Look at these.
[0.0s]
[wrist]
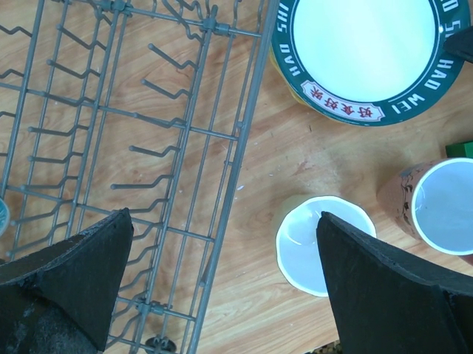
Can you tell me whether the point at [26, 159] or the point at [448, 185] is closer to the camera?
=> The point at [448, 185]
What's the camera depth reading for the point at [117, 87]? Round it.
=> 15 in
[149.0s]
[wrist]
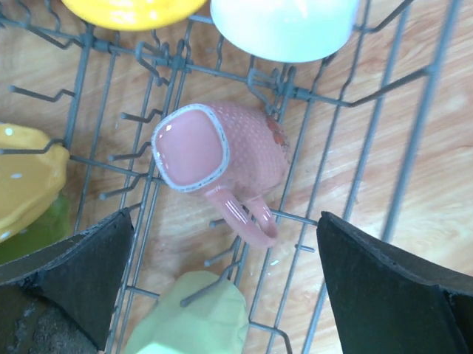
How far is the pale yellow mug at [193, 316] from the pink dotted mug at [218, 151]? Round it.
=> 5 in
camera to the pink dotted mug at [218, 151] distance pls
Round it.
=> 7 in
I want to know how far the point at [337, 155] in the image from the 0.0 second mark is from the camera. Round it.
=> 15 in
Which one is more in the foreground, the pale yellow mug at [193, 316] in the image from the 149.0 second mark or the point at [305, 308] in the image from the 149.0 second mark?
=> The pale yellow mug at [193, 316] in the image from the 149.0 second mark
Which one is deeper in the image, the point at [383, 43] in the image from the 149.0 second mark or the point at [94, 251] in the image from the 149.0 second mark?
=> The point at [383, 43] in the image from the 149.0 second mark
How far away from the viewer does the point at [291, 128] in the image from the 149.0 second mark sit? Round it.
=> 13 in
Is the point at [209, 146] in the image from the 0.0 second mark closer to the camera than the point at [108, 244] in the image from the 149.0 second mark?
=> No
